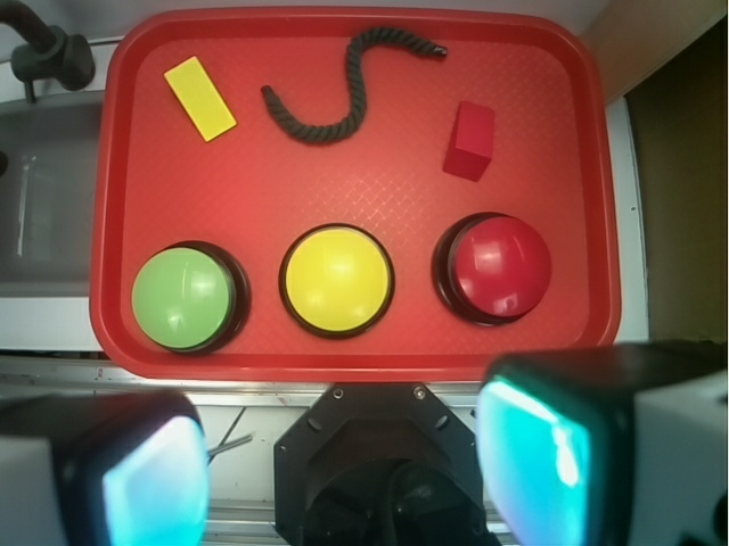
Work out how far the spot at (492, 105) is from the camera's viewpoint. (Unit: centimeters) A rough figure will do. 31cm.
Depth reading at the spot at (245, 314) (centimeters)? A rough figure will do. 29cm.
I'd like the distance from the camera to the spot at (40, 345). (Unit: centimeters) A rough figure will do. 30cm.
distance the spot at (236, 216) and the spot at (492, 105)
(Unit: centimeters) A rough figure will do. 24cm.
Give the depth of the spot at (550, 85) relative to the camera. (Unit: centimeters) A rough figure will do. 32cm.
